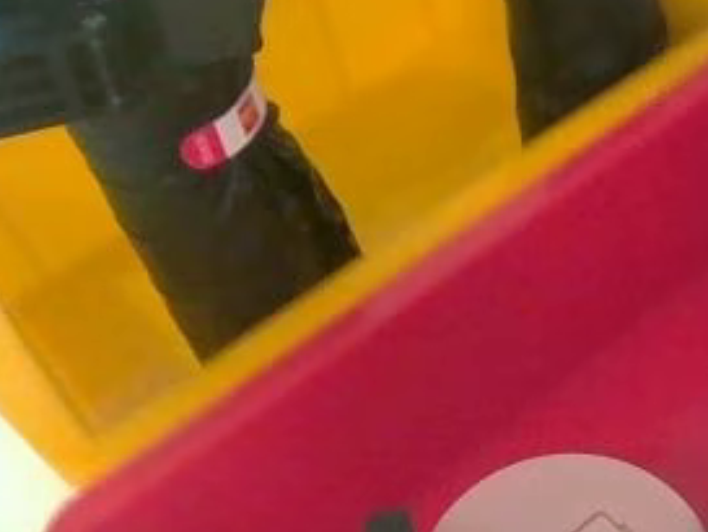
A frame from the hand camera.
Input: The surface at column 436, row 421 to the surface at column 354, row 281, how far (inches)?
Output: 1.9 inches
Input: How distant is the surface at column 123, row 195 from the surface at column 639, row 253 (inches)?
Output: 5.6 inches
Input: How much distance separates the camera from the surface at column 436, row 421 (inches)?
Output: 11.0 inches
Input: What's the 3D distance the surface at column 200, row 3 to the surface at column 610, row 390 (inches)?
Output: 6.3 inches
